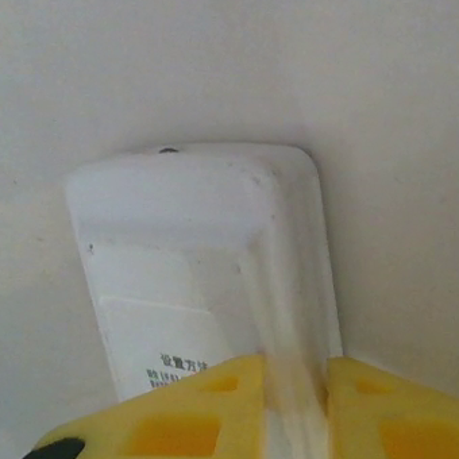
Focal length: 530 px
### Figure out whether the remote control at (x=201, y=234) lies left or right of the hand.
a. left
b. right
a

